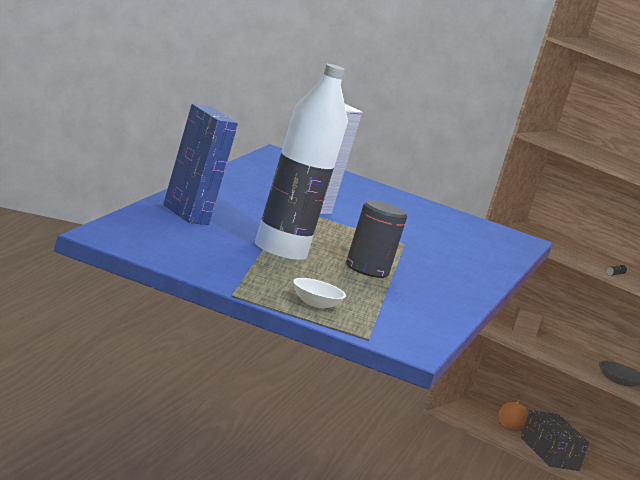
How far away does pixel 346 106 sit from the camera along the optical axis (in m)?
3.663

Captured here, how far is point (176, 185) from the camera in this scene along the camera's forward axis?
3.395 m

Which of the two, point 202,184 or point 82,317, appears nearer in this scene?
point 202,184

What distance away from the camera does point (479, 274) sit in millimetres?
3596

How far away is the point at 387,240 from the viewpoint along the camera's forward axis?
3.342 metres

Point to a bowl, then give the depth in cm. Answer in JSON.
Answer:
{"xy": [318, 293], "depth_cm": 313.8}

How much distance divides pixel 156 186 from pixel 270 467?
1.553 metres

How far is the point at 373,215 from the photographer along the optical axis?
10.938 ft

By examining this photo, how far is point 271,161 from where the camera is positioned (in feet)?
13.046

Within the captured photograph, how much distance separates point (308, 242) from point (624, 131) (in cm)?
178.0

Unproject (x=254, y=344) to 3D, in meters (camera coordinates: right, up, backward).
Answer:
(-0.161, -0.257, -5.114)

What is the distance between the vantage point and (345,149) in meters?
3.663

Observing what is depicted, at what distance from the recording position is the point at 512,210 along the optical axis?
4.969 metres

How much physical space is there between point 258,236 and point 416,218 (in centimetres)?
60.1

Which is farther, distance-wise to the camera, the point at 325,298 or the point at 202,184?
the point at 202,184

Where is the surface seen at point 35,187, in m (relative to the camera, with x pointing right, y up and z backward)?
(-0.772, 0.142, -5.637)

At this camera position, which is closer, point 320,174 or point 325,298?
point 325,298

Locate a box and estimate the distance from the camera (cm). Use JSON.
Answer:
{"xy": [200, 164], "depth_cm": 334.5}

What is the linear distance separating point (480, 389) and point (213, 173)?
1.966 meters
